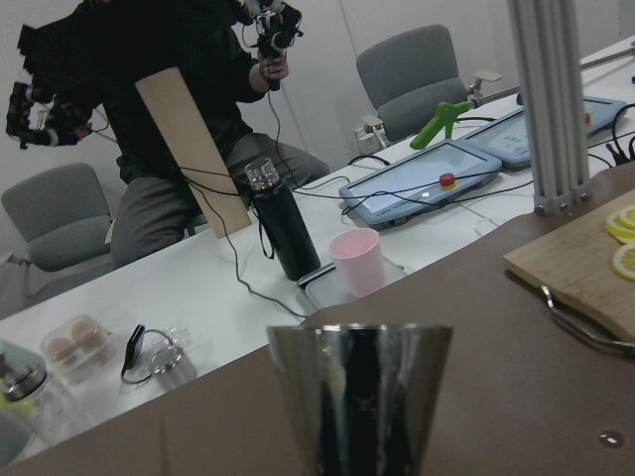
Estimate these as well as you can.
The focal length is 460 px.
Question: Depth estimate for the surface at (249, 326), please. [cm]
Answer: 71.1 centimetres from the camera.

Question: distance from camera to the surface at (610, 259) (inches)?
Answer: 18.8 inches or so.

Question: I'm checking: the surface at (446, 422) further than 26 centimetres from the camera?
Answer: yes

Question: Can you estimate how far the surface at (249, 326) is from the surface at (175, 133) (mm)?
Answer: I'd say 463 millimetres.

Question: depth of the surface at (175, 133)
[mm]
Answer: Its depth is about 946 millimetres.

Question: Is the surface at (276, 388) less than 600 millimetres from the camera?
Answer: yes

